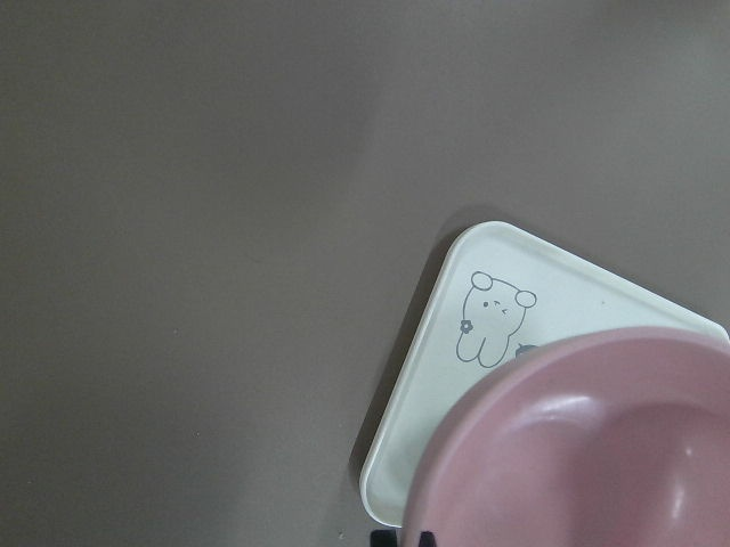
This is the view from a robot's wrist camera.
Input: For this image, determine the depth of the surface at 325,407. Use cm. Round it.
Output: I'd say 34 centimetres.
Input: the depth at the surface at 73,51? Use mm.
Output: The depth is 259 millimetres.
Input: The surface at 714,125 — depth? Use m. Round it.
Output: Around 0.43 metres.
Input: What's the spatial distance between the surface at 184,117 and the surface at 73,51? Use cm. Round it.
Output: approx 6 centimetres
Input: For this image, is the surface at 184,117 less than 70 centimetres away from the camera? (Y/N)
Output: Y
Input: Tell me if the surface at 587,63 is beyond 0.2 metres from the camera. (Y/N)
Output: Y
